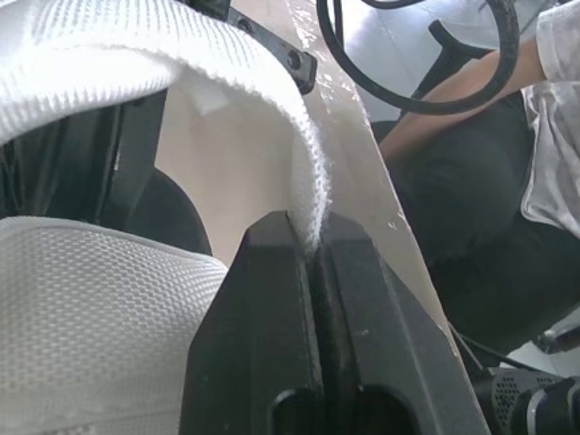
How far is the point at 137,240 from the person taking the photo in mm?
95

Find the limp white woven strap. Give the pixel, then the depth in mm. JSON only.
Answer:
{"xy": [79, 36], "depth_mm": 61}

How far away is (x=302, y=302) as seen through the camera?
0.220 feet

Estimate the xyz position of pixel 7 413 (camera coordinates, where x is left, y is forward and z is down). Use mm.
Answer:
(40, 72, 28)

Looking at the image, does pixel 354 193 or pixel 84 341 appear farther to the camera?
pixel 354 193

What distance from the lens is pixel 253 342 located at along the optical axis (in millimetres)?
61

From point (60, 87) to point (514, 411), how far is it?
291mm

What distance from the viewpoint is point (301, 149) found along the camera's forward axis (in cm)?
7.9

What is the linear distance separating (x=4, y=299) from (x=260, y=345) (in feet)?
0.147

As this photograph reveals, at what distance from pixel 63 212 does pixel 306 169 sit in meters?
0.057

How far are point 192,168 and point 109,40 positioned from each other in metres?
0.161

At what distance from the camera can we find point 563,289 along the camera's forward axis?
86.4 cm

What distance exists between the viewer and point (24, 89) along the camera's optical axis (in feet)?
0.192

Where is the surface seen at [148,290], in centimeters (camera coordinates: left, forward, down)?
(2.4, 8.9, 1.2)

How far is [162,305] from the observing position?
0.089 m

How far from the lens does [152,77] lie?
0.066 m

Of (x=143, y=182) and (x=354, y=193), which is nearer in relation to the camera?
(x=143, y=182)

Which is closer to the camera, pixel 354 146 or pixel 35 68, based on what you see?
pixel 35 68
